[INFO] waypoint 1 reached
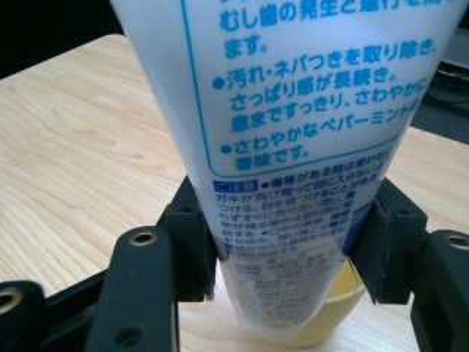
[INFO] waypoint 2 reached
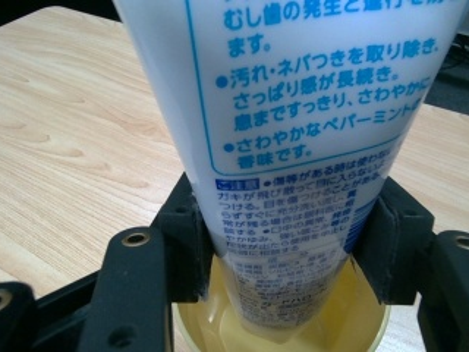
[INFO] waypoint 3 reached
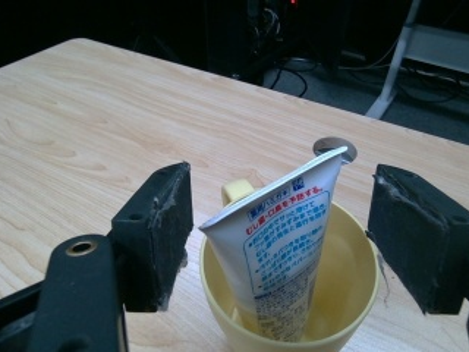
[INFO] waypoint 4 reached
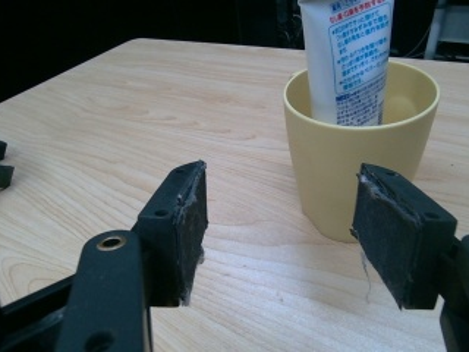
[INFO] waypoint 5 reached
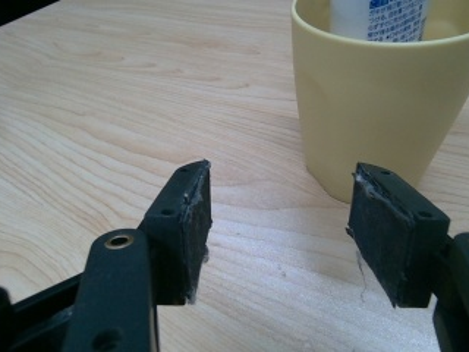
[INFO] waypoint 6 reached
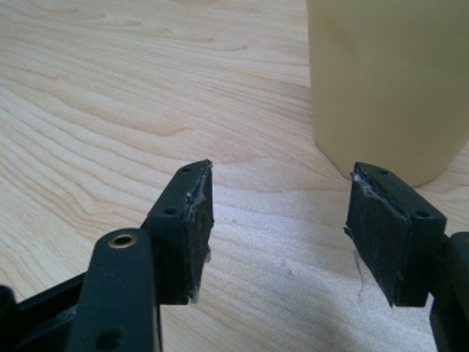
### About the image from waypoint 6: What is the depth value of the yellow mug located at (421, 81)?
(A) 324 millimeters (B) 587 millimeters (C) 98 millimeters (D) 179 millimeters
C

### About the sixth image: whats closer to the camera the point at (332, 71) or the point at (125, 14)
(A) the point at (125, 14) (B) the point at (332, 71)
B

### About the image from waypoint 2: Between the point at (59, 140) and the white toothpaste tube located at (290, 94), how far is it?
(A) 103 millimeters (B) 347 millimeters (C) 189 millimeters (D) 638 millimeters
B

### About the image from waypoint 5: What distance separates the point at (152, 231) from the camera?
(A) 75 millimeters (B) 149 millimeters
A

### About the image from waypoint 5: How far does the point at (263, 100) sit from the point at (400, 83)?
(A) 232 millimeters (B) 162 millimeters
B

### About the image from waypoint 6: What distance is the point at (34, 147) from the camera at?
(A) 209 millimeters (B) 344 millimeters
A

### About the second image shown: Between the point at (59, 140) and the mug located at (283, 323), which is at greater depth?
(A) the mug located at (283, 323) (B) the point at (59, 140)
B

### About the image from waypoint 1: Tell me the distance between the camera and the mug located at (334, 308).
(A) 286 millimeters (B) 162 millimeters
B

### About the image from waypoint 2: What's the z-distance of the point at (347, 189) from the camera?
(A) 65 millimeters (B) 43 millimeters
A

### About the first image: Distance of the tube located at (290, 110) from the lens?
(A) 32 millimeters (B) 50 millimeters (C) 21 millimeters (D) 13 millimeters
B

